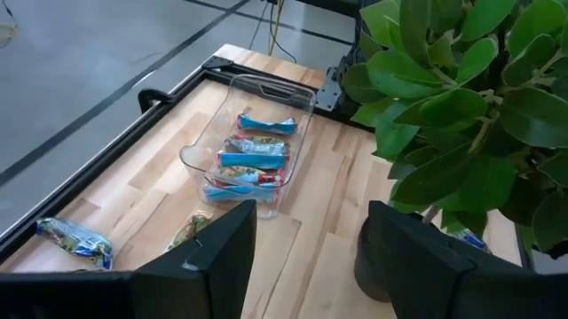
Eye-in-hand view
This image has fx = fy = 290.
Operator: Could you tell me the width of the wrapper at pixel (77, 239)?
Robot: Approx. 3.9 cm.
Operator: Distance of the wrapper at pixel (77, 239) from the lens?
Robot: Approx. 40.6 cm.
